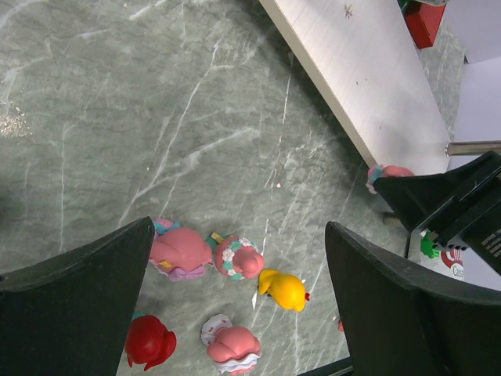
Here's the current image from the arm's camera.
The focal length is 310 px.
Find which of the pink toy at pixel (233, 348) and the red toy at pixel (150, 344) is closer to the robot's fingertips.
red toy
The yellow toy at pixel (286, 289) on the left side of the tool?
No.
How far in front of the end effector tip, along its axis, is the yellow toy at pixel (286, 289), in inches? Just the number.
1.9
